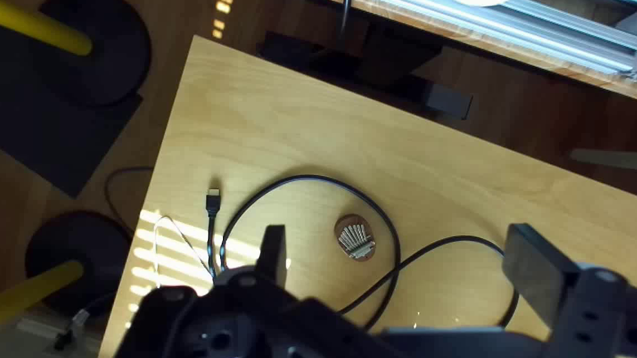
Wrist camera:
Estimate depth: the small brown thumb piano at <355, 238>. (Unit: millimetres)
565 millimetres
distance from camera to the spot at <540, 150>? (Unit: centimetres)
135.8 centimetres
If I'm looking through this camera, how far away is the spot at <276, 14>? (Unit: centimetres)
130.7 centimetres
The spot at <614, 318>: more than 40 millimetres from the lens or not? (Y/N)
Y
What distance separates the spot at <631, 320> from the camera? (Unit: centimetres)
10.9 centimetres
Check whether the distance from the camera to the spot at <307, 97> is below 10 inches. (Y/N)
N
